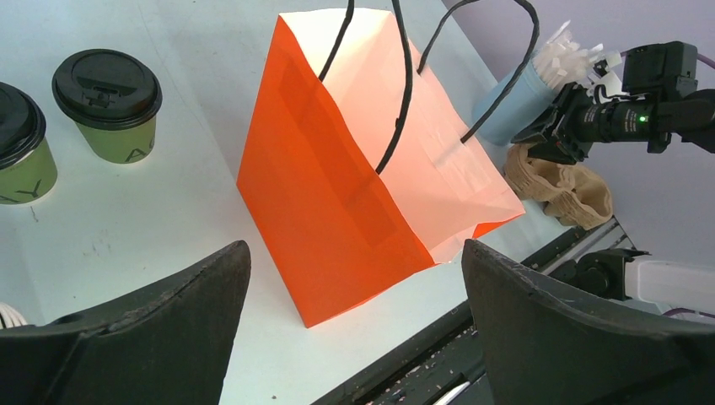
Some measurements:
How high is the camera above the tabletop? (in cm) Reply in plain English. The camera is 44.9 centimetres above the tabletop.
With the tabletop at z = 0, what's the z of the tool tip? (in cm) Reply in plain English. The tool tip's height over the tabletop is 31.8 centimetres.
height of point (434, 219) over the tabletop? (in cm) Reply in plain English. Relative to the tabletop, the height of point (434, 219) is 25.8 centimetres.
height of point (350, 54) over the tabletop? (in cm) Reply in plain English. Measured up from the tabletop, point (350, 54) is at 25.9 centimetres.
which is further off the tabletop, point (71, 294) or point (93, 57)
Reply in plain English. The one that's higher is point (93, 57).
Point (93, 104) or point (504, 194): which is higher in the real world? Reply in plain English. Of point (93, 104) and point (504, 194), point (504, 194) is higher.
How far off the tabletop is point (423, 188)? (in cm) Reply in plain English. Measured up from the tabletop, point (423, 188) is at 25.6 centimetres.
